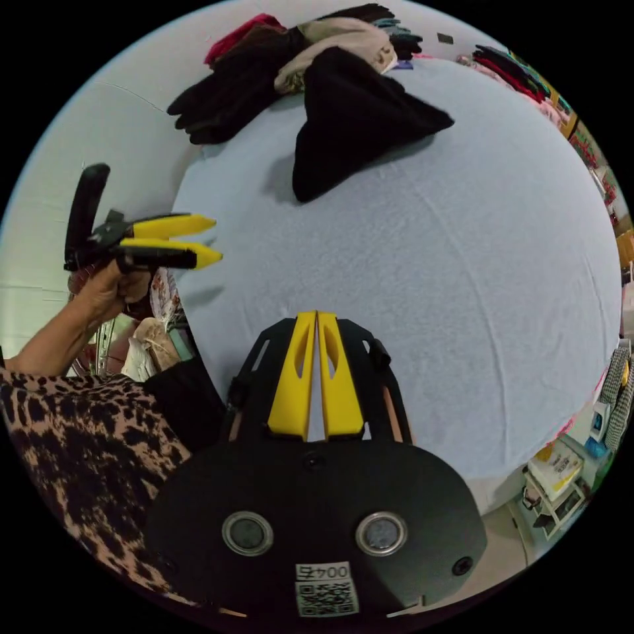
Relative to the camera, the spot at <345, 195> sits at a depth of 17.7 cm.
In this image, the depth of the spot at <334, 228> is roughly 18.4 cm.
The spot at <382, 199> and the spot at <289, 242> differ in depth, and the closer of them is the spot at <382, 199>.
The distance separating the spot at <282, 176> and the spot at <382, 199> is roughly 13.9 cm.
Looking at the spot at <373, 179> and the spot at <282, 176>, the camera sits closer to the spot at <373, 179>.
The camera is separated from the spot at <310, 263> by 19.5 cm.
